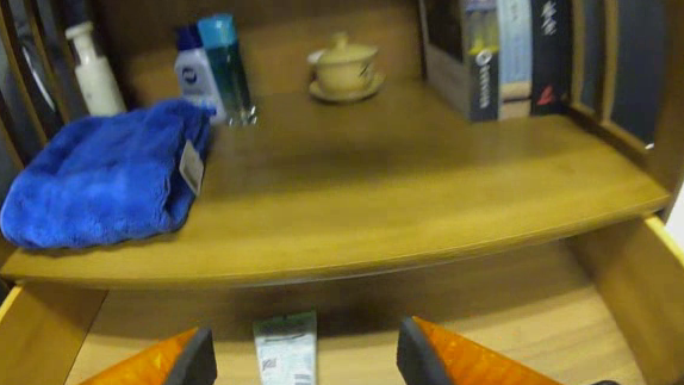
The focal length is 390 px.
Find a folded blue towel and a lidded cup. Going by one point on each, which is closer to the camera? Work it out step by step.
Folded blue towel: at (107, 181), depth ~ 27.3 cm
Lidded cup: at (344, 68), depth ~ 42.8 cm
Comparison: 27.3 < 42.8
Closer to the camera: folded blue towel
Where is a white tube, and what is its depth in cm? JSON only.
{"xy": [290, 382], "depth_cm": 24.7}
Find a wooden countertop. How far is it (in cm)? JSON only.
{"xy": [389, 196], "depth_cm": 27.9}
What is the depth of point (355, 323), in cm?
31.9
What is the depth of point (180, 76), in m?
0.46
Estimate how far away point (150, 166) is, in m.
0.28
